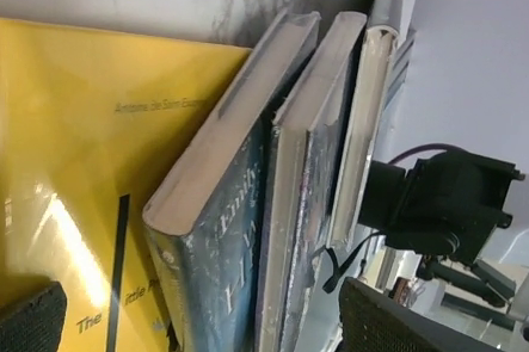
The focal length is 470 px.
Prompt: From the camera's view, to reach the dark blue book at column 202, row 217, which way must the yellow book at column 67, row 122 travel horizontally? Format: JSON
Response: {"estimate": "right"}

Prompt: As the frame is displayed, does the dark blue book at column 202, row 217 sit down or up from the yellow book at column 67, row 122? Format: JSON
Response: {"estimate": "down"}

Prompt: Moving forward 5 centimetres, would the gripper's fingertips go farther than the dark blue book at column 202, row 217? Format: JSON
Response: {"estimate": true}

